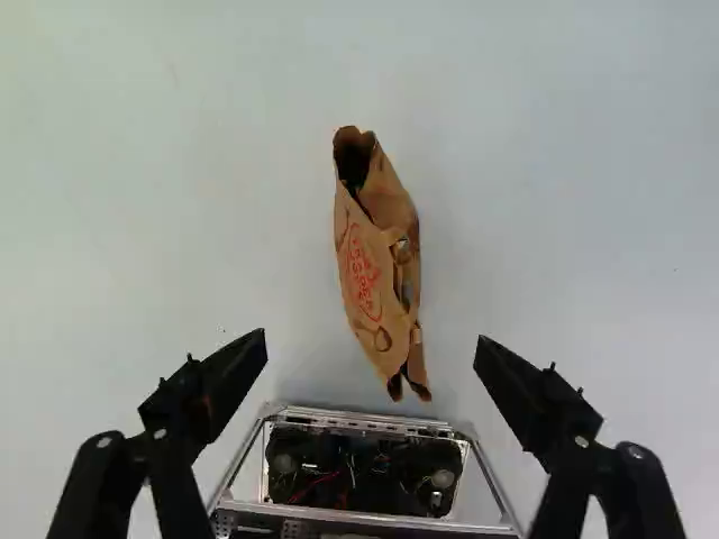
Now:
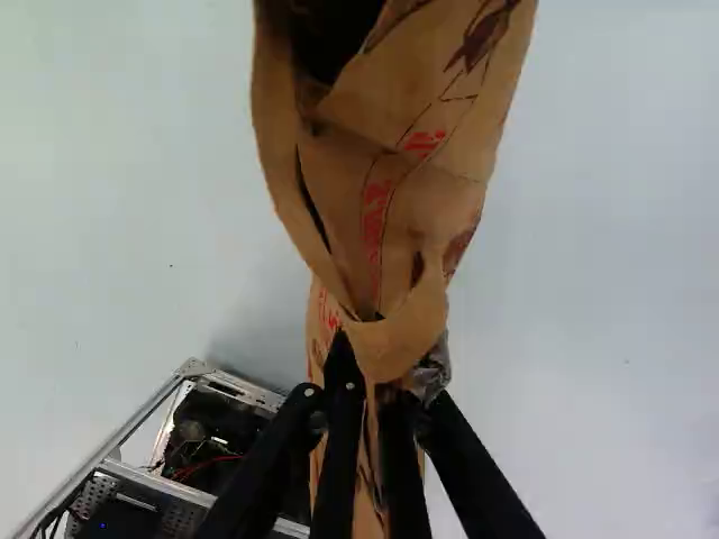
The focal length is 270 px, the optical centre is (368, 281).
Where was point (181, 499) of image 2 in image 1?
[290, 516]
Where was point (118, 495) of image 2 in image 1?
[239, 528]
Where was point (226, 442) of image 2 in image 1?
[316, 466]
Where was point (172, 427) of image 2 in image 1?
[267, 463]
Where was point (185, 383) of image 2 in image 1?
[266, 424]
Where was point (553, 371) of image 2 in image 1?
[601, 303]
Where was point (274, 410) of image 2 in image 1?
[348, 426]
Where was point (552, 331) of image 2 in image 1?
[582, 265]
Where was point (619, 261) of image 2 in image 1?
[621, 172]
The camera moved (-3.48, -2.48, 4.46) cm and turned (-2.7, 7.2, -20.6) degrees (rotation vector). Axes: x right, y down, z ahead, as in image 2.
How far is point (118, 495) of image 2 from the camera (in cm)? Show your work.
Same point in image 1: (239, 528)
Lens distortion: too large to triangulate
Estimated depth ≈ 33.9 cm
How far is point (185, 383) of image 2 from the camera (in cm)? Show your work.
Same point in image 1: (266, 424)
Lens distortion: small
Without the rotation = (266, 424) rotated by (2.7, -7.2, 20.6) degrees = (183, 365)
Shift in y = 365 − 383 = -18 px
Pixels from centre = 365 − 281 = 84 px
Depth = (focal length × move down − pixels from centre × move ahead) / shift = (270 × (-2.48) − 84 × 4.46) / (-18) = (-669.6 − 374.64) / (-18) = -1044.24 / (-18) = 58.0 cm
